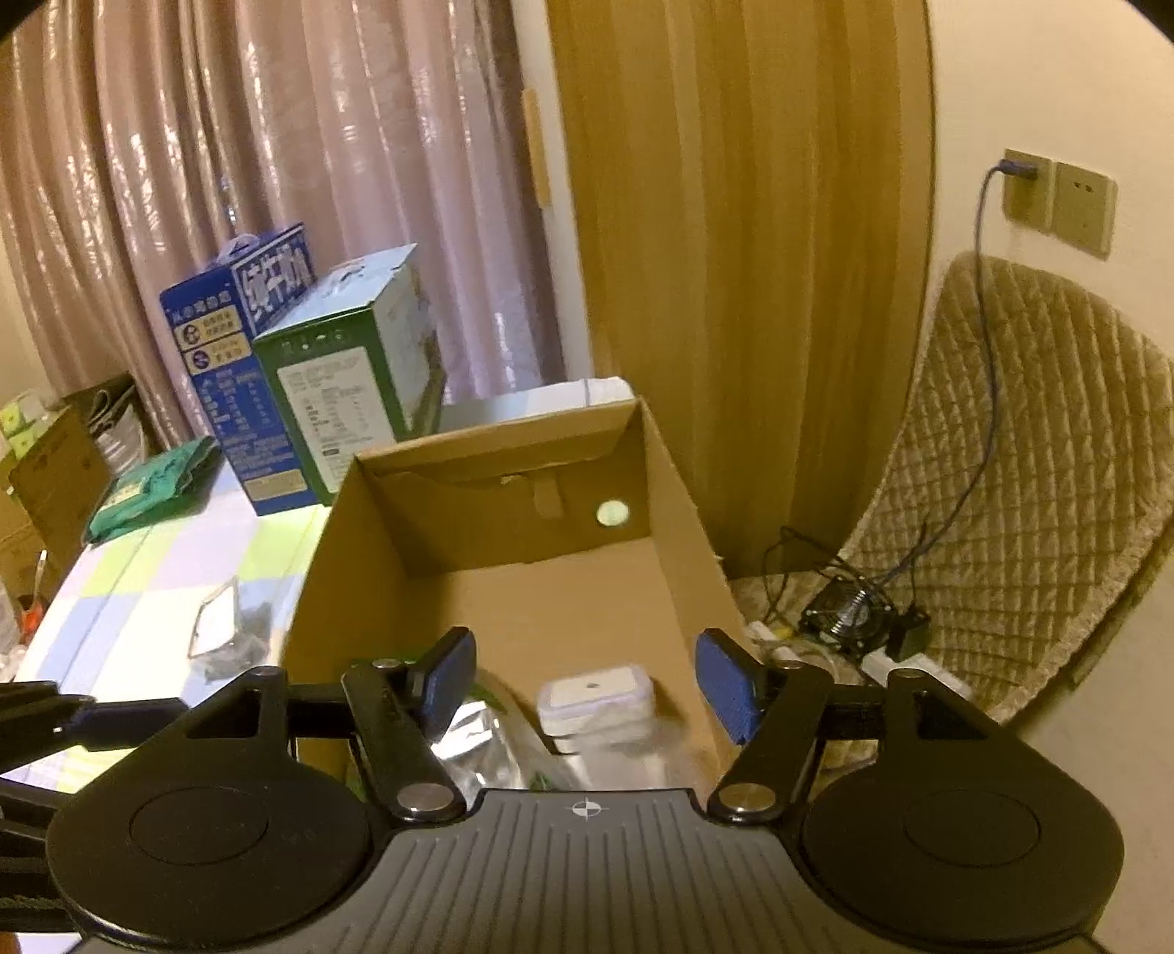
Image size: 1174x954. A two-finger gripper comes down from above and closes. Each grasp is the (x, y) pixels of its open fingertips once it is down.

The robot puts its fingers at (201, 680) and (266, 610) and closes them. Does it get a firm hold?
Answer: Yes

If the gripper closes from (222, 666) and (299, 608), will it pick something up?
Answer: No

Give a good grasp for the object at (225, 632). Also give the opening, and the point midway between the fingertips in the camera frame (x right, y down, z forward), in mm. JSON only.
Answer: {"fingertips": [[193, 671], [262, 607]], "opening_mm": 90, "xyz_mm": [-311, 113, 397]}

